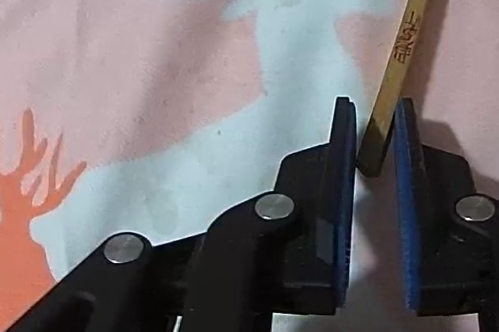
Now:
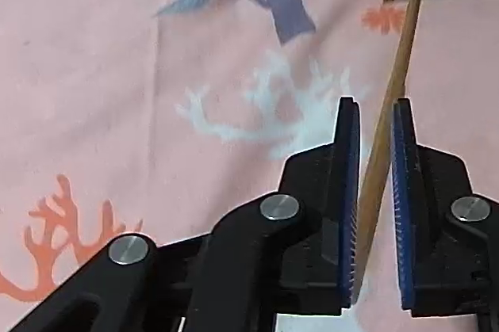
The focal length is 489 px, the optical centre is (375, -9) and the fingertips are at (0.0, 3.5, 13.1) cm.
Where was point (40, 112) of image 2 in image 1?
out of view
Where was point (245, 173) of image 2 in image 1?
[191, 42]
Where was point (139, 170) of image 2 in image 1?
[64, 60]
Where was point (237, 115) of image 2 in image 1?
out of view
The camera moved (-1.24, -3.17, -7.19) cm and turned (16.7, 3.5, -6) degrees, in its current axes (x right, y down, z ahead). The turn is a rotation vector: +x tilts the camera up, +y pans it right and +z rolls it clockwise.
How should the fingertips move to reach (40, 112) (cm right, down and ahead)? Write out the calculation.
Same point in image 1: out of view, so can't triangulate
Depth by eye ~ 21.8 cm
Right of the camera ~ -18.5 cm
Down from the camera ~ 6.7 cm
From the fingertips = (right, down, depth) - fingertips = (-18.5, 6.7, 21.8) - (0.0, 3.5, 13.1) = (-18.5, 3.2, 8.7) cm
If I closed now, would that point be between the fingertips? no
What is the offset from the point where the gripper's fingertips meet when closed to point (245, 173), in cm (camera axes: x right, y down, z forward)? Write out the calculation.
Same point in image 1: (191, 42)
Lens distortion: noticeable, but triangulation still works here
Without the rotation = (191, 42) rotated by (-16.7, -3.5, 6) degrees = (128, 174)
Disparity in x = 128 - 245 = -117 px
Pixels from centre = 128 - 375 = -247 px
Depth = (focal length * move right - pixels from centre * move ahead) / disparity = (489 * (-1.24) - (-247) * (-7.19)) / (-117) = (-606.36 - 1775.93) / (-117) = -2382.29 / (-117) = 20.4 cm
Right of the camera ~ -5.9 cm
Down from the camera ~ 8.2 cm
From the fingertips = (right, down, depth) - fingertips = (-5.9, 8.2, 20.4) - (0.0, 3.5, 13.1) = (-5.9, 4.7, 7.3) cm
If I closed now, would that point be between the fingertips? no
